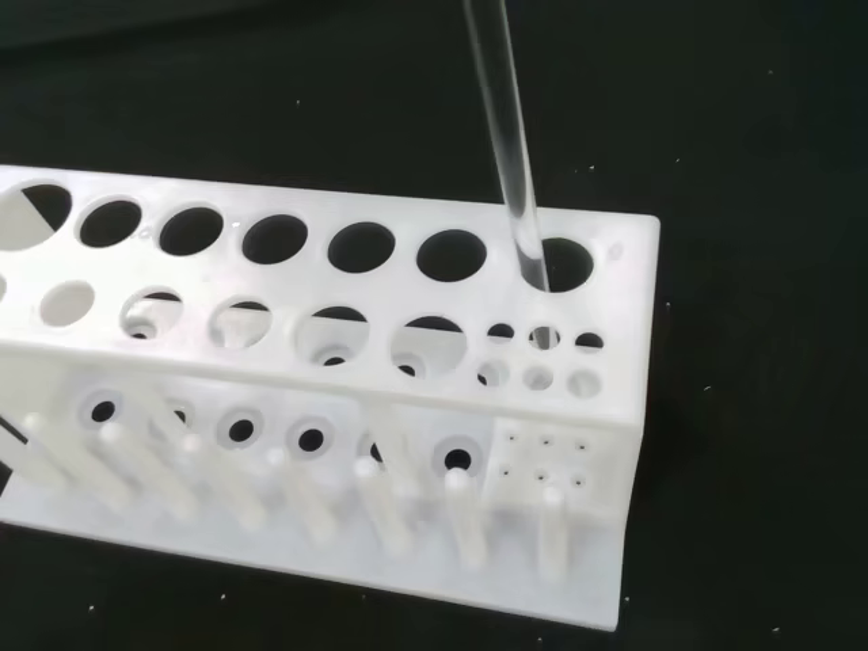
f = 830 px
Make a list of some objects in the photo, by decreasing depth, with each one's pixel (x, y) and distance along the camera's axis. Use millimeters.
- white test tube rack: [372, 391]; 224 mm
- clear glass rod: [487, 21]; 163 mm

